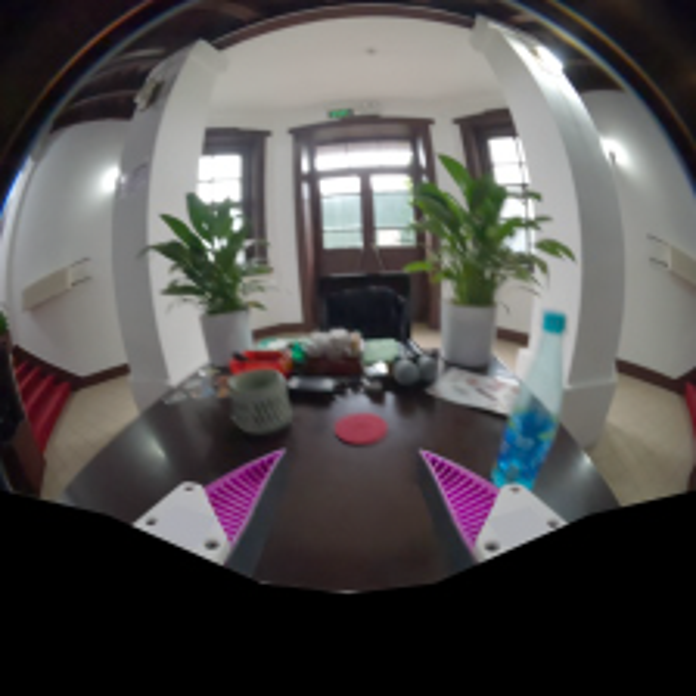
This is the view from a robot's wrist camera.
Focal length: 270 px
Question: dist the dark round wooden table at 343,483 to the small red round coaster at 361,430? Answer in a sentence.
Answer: I'd say 0.12 m.

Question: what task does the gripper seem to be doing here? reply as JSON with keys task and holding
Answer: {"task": "unclear, possibly about to move the cup onto the red disc", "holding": null}

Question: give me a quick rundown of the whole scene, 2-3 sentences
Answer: A two-fingered gripper with magenta ribbed fingers is over a dark, shiny surface holding a pale slotted cup, a red disc, a clear bottle with a blue-green cap and assorted clutter toward the back. Two leafy plants in white pots stand on either side, with a black chair behind. Further back are white walls and pillars, dark-framed windows and a glazed double door.

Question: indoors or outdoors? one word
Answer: Indoors

